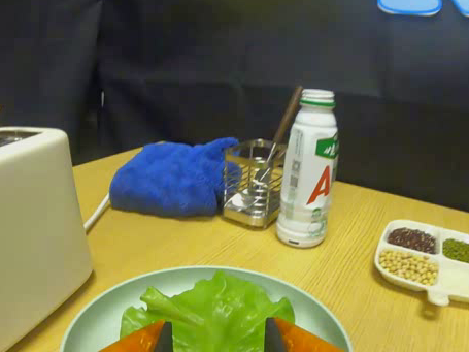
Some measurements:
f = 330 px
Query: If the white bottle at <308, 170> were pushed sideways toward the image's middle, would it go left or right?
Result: left
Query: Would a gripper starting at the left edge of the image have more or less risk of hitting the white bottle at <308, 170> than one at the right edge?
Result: less
